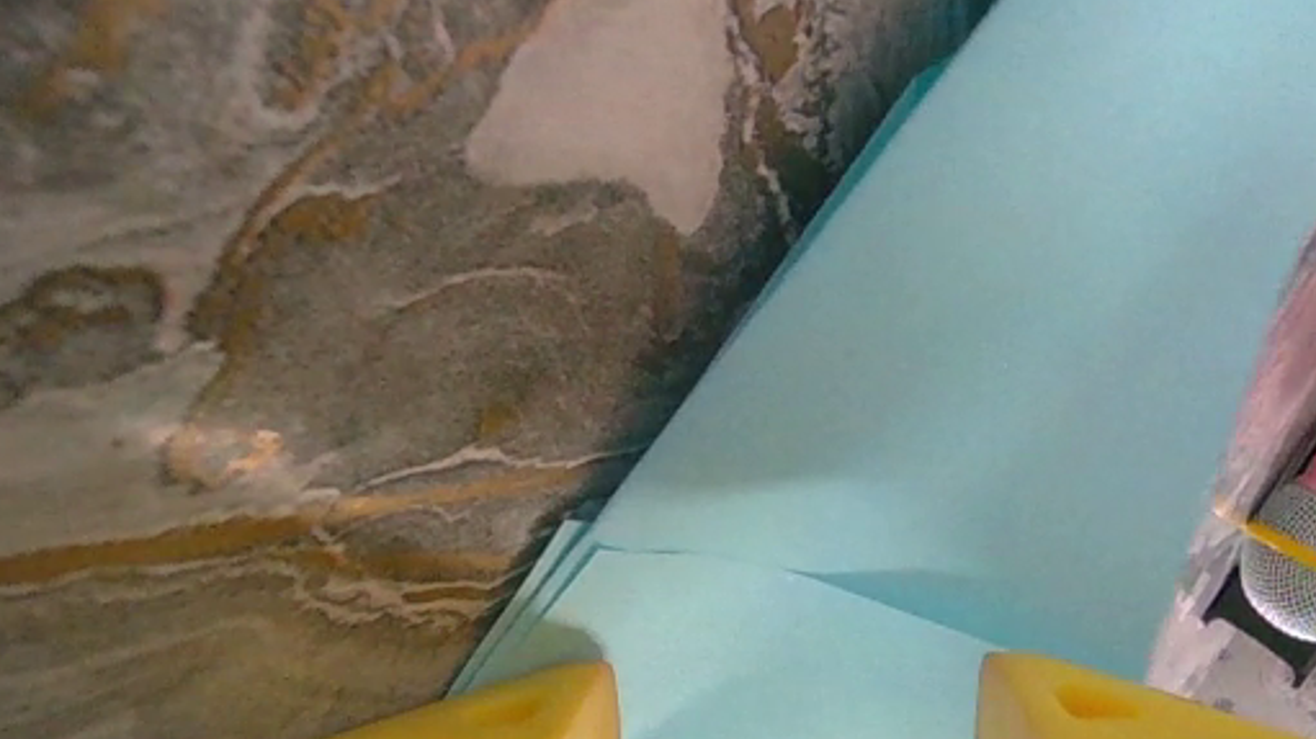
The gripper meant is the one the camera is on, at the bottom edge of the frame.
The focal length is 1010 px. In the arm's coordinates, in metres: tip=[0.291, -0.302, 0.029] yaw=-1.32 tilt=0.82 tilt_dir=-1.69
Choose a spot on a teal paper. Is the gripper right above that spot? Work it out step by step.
Teal paper: pixel (949, 451)
Spot straight below the gripper: (677, 607)
Error right in the picture ~ 0.039 m
Error up in the picture ~ -0.003 m
Picture right, in the arm's axes = (cos(yaw), sin(yaw)) = (cos(-1.32), sin(-1.32)) = (0.248, -0.969)
Picture up, in the arm's axes = (-sin(yaw), cos(yaw)) = (0.969, 0.248)
Move = error right * picture right + error up * picture up = 0.039 * (0.248, -0.969) + (-0.003) * (0.969, 0.248) = (0.007, -0.039) m
Target = tip + move = (0.291, -0.302) + (0.007, -0.039) = (0.298, -0.341) m
Length of the move = sqrt(0.007**2 + (-0.039)**2) = 0.040 m
Lined up (within 0.02 m)? 0.040 >= 0.02, so no
